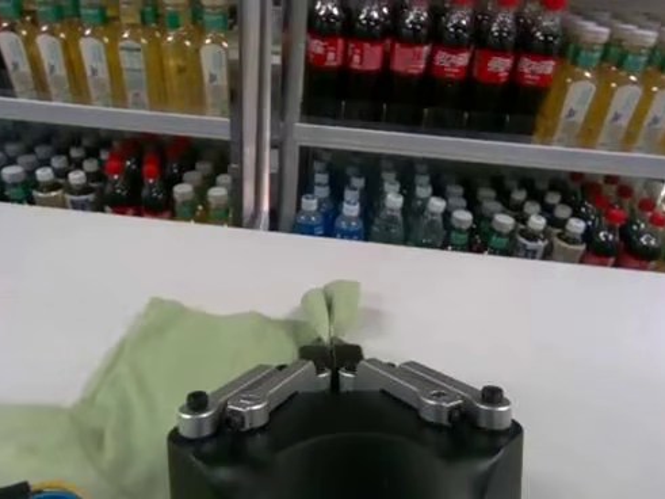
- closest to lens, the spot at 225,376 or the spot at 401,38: The spot at 225,376.
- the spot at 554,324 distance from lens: 10.2 in.
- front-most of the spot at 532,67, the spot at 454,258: The spot at 454,258.
